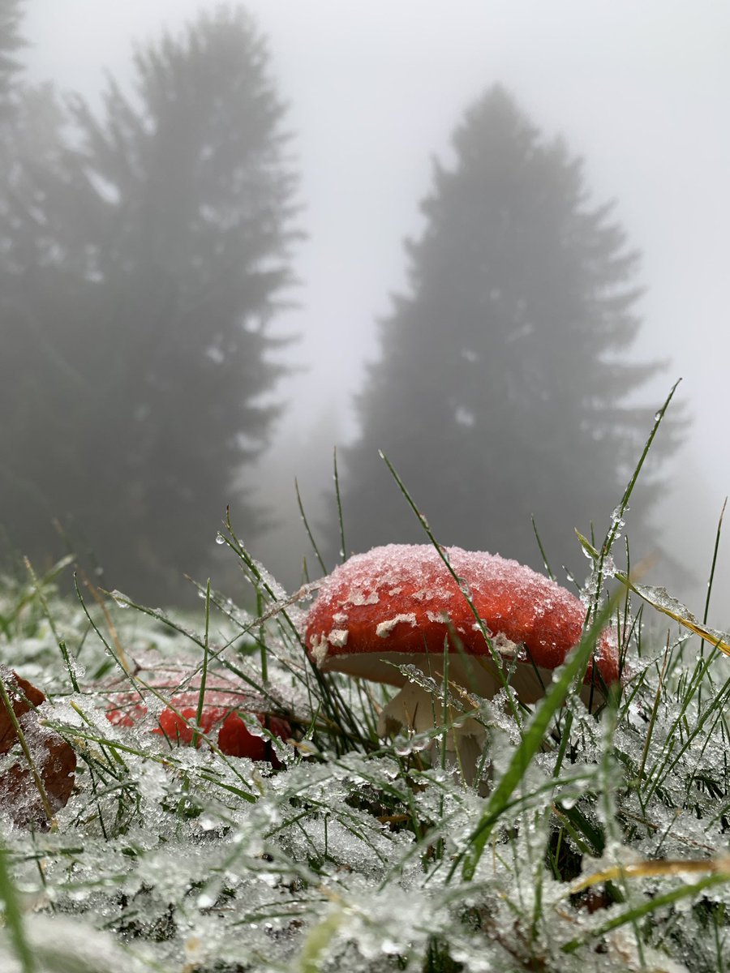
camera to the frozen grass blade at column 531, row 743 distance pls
0.220 m
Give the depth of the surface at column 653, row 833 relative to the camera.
0.313 m
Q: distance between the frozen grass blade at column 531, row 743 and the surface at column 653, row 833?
0.132 m
